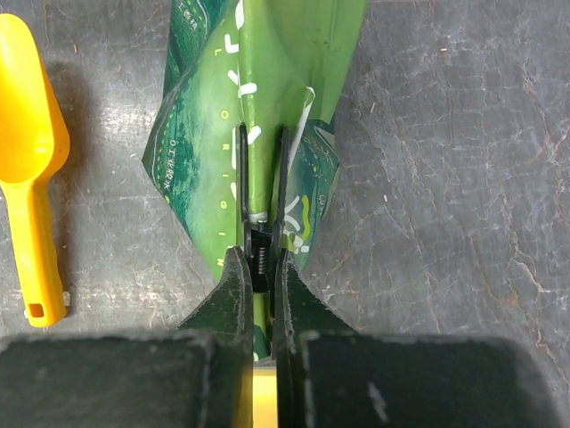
[INFO] camera-nearest of the black spring clip seen at x=244, y=178 and the spot at pixel x=362, y=91: the black spring clip seen at x=244, y=178
[INFO] the spot at pixel x=338, y=248 depth value: 13.1 inches
[INFO] the spot at pixel x=278, y=106 distance from viewpoint: 5.6 inches
[INFO] estimated depth of the spot at pixel x=43, y=344: 1.3 inches
[INFO] depth to the spot at pixel x=409, y=266: 13.3 inches
[INFO] Euclidean distance the spot at pixel x=278, y=106 to the black spring clip seen at x=244, y=178: 1.2 inches
[INFO] the spot at pixel x=110, y=171 distance to camera: 12.5 inches
[INFO] the spot at pixel x=502, y=236 observed depth: 13.6 inches
